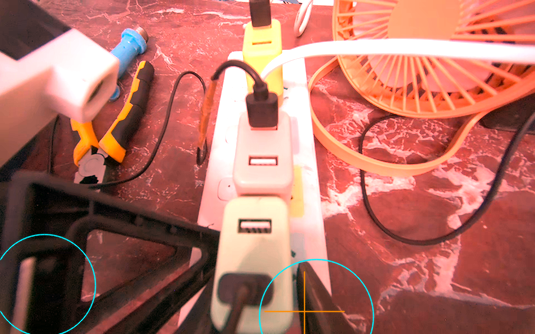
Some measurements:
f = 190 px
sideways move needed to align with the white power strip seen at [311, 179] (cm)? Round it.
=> 3 right
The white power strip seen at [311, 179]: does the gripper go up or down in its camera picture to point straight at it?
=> up
